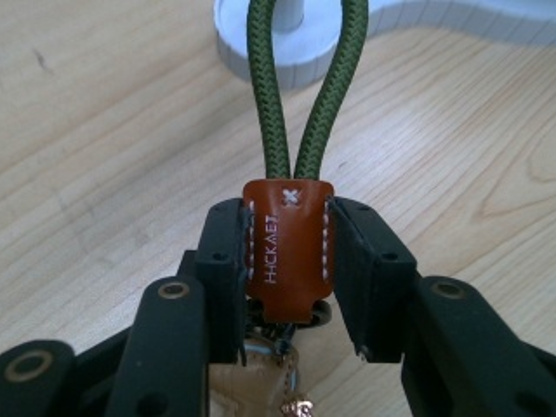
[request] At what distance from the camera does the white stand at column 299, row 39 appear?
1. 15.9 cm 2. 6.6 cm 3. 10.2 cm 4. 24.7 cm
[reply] 1
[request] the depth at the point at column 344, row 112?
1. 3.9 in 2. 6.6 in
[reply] 2
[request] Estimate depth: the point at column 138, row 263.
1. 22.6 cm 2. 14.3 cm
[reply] 2
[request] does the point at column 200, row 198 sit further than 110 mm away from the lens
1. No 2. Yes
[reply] 2
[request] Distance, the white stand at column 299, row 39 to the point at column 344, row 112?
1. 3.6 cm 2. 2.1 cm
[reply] 1
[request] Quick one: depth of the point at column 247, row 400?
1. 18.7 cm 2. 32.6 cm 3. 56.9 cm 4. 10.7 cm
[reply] 4
